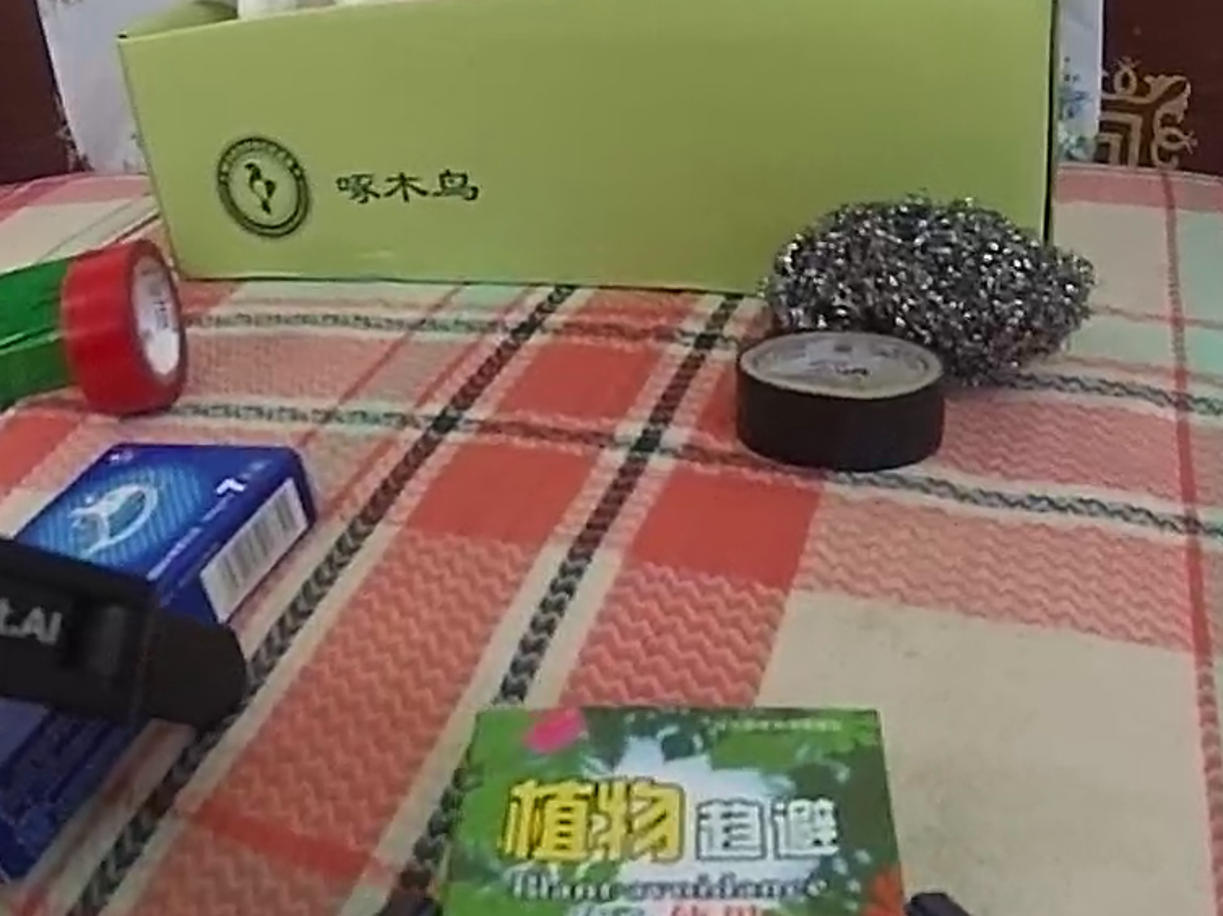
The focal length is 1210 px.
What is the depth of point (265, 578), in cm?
24.1
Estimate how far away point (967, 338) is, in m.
0.260
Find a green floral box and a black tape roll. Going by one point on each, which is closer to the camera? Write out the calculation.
Green floral box: at (668, 911), depth ≈ 13.4 cm
Black tape roll: at (822, 398), depth ≈ 25.0 cm
Compare the depths: 13.4 < 25.0
Closer to the camera: green floral box
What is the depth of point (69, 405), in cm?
31.8
